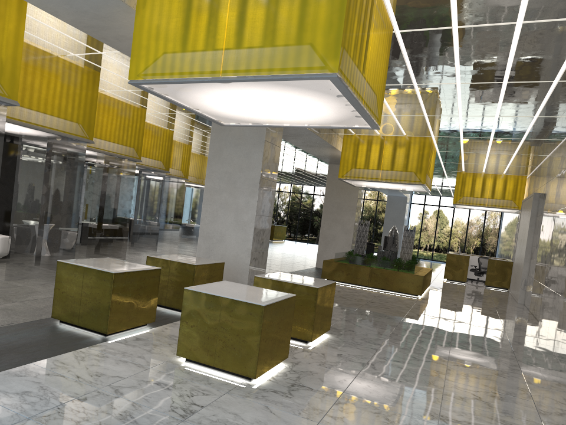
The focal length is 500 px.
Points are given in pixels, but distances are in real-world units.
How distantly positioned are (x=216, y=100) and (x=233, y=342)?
3.82 metres

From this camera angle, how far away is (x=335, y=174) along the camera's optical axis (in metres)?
27.2

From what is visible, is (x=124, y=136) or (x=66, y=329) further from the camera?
(x=124, y=136)

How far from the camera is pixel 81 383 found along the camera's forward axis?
5901 mm

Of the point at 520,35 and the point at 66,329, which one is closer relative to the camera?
the point at 66,329

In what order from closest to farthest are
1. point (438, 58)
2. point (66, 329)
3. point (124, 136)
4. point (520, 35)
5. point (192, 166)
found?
point (66, 329)
point (520, 35)
point (438, 58)
point (124, 136)
point (192, 166)

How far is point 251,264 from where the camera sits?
45.4ft

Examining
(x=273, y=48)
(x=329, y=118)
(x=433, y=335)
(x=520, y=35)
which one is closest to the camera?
(x=273, y=48)

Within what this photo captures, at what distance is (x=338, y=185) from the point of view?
2715 centimetres

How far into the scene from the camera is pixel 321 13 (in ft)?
21.2

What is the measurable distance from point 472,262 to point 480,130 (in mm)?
16366

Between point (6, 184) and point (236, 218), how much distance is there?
7.37 metres

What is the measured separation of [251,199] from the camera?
1376 centimetres

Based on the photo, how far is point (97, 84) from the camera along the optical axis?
13645mm

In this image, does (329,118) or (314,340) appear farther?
(314,340)

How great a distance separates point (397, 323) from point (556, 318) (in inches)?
177

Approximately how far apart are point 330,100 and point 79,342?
5.36 meters

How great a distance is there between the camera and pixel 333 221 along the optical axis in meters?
27.1

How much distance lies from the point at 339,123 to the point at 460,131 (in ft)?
35.4

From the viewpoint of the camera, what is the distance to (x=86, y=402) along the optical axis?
5.40 metres

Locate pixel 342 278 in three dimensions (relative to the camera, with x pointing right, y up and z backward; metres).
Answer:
(2.24, -2.63, -21.27)

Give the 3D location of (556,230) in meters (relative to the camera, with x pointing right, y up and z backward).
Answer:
(8.00, -0.57, -17.83)

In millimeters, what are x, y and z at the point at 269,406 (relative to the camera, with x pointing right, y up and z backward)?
(-181, -2455, -6478)
